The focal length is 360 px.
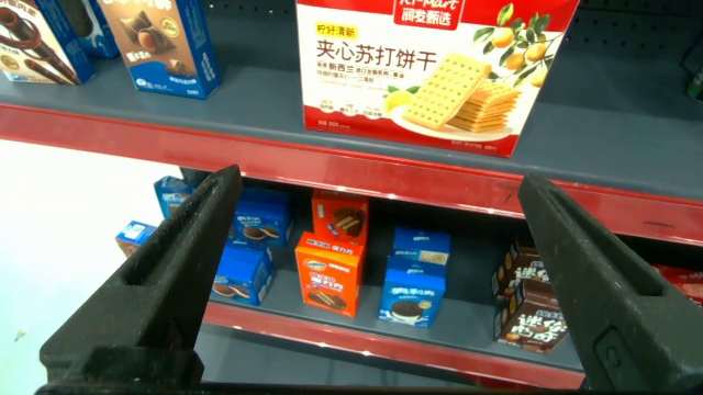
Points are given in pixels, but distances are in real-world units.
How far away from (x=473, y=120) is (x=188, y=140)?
10.74 inches

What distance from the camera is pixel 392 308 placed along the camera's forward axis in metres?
0.602

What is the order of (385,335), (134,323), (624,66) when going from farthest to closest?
(385,335) → (624,66) → (134,323)

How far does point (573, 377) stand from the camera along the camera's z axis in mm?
594

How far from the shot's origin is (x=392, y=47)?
0.280 m

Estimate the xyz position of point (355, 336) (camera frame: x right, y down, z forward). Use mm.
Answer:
(8, 232, 623)

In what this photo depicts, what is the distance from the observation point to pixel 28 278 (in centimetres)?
107.2

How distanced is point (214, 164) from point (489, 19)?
0.909 ft

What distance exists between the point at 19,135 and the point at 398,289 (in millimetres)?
514

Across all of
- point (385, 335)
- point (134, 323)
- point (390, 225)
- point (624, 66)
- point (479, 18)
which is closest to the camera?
point (134, 323)

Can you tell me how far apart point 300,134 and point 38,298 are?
1.174 metres

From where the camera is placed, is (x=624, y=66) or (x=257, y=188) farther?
(x=257, y=188)

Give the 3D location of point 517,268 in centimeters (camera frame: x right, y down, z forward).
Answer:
(28.0, 11.0, 60.0)

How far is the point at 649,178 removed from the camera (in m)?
0.318

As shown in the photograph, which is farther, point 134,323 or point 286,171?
point 286,171

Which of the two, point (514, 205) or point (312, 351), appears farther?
point (312, 351)

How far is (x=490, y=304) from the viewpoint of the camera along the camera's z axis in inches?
26.26

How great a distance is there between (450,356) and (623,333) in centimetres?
59.9

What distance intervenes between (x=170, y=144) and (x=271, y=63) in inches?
6.58

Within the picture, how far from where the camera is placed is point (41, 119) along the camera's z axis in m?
0.372

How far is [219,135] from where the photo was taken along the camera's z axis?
350mm

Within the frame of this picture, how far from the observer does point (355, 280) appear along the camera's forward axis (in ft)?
1.801

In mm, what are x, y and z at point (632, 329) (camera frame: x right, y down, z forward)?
(59, 26, 74)
